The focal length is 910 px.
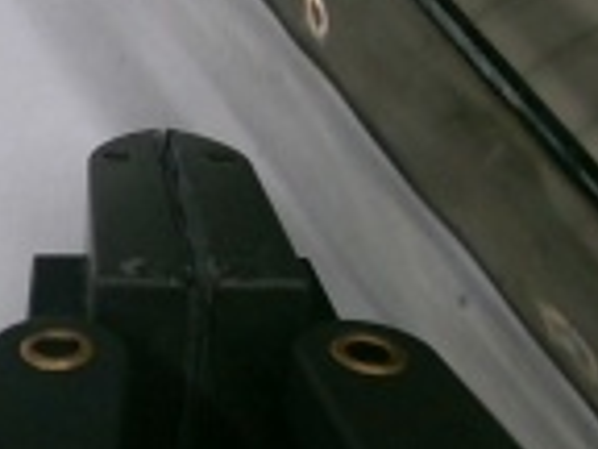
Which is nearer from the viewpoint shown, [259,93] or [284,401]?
[284,401]

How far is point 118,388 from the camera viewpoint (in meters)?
0.06

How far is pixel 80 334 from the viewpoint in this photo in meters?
0.07

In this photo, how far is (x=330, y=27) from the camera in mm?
119

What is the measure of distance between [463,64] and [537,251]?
0.079 feet

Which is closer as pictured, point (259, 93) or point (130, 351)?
point (130, 351)

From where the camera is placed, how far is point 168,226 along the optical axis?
8.0 centimetres

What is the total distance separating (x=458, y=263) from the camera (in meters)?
0.12

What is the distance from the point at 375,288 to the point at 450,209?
0.045 ft

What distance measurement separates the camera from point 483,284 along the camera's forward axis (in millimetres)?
124

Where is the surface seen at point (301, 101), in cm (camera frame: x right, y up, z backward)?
(0.0, 1.7, -12.7)

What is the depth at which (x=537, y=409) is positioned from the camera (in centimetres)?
12.1

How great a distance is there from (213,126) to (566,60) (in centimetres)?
5.0

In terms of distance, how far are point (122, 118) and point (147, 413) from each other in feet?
0.19

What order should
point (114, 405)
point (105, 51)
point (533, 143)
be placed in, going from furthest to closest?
point (105, 51), point (533, 143), point (114, 405)

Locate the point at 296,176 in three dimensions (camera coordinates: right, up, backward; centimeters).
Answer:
(-0.1, 0.6, -12.4)

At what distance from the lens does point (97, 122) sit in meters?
0.12

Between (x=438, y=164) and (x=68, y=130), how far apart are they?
0.155 feet

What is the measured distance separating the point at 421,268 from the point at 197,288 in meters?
0.06

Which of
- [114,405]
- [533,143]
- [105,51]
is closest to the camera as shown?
[114,405]

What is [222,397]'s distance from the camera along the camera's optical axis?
0.07m

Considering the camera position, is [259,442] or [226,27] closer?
[259,442]

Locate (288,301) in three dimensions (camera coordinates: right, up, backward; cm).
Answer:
(-0.1, -0.6, -7.4)
